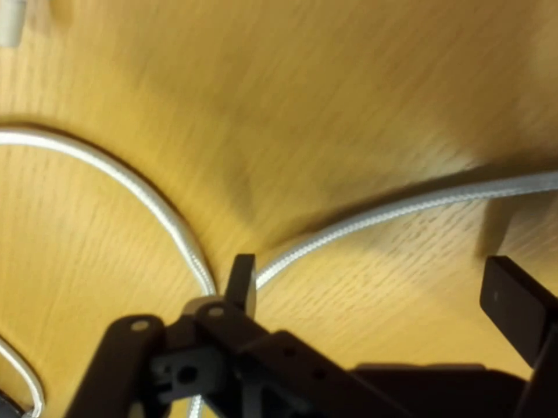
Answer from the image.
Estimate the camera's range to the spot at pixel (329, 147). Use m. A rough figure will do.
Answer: About 0.15 meters from the camera.
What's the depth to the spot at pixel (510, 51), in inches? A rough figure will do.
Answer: I'd estimate 5 inches.
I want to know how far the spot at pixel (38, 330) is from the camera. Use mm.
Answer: Maybe 282 millimeters.
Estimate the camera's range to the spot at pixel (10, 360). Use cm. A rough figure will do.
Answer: 31 centimeters or so.
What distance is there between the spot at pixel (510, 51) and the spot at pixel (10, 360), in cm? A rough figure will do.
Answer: 36 centimeters or so.
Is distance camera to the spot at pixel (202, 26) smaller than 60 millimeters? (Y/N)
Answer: N
